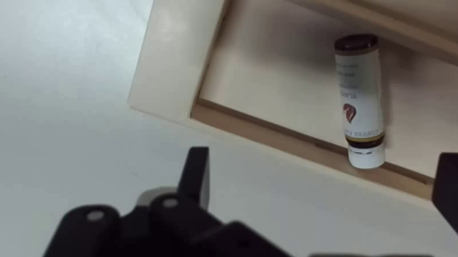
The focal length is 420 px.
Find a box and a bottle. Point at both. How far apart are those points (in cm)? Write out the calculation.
Box: pixel (171, 58), depth ≈ 23.5 cm
Bottle: pixel (361, 92), depth ≈ 24.0 cm
Gap across the image ≈ 10.9 cm
Depth gap = 24.0 - 23.5 = 0.5 cm
Straight-line distance = √(gap across the image² + depth gap²) = √(10.9² + 0.5²) = 10.9 cm
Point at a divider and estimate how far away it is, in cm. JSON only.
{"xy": [392, 25], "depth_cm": 23.2}
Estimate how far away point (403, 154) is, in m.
0.274
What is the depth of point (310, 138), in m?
0.273
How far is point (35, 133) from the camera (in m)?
0.278
